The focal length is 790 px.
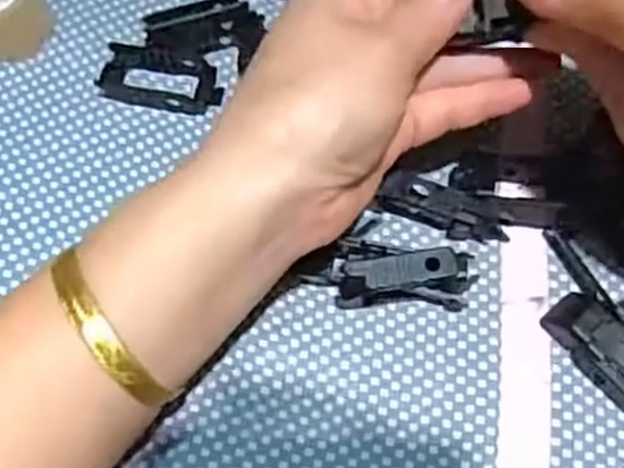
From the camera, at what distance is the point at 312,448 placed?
0.276 meters

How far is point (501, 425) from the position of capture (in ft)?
0.902

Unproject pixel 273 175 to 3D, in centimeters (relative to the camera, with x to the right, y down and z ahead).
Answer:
(-1.0, -1.6, 22.4)

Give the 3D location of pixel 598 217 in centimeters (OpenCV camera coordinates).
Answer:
(11.5, -0.7, 30.7)

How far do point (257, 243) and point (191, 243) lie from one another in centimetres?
1.9

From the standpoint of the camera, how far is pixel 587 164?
1.024 feet

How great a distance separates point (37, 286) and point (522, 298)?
0.169 m

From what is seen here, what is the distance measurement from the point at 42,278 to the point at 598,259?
0.199m

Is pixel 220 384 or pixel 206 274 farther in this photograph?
pixel 220 384

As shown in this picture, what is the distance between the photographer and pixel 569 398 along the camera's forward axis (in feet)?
0.907

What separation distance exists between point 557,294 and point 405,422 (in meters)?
0.077

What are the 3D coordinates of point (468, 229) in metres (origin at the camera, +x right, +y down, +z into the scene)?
(0.060, -0.002, 0.298)

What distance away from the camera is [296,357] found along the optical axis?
292 mm

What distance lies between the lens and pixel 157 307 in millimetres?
224

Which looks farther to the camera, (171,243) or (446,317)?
(446,317)

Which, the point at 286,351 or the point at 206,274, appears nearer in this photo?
the point at 206,274

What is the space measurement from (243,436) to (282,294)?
0.180 ft

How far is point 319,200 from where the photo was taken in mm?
231

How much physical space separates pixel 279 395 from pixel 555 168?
143 mm

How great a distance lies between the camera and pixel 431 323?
11.59 inches

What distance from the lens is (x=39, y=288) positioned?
233 millimetres
